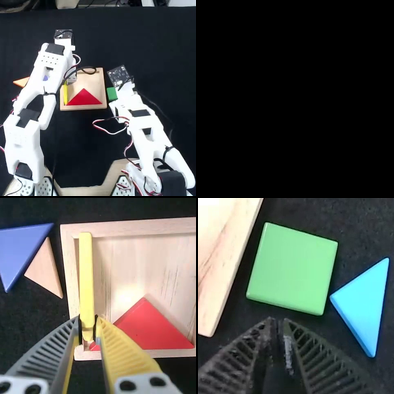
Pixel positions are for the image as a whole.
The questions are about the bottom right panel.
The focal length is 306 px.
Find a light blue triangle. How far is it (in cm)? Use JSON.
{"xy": [363, 305], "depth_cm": 14.8}
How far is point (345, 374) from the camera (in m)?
0.099
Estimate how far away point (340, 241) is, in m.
0.159
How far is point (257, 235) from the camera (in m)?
0.153
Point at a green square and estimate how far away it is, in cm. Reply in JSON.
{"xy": [292, 268], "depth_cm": 14.4}
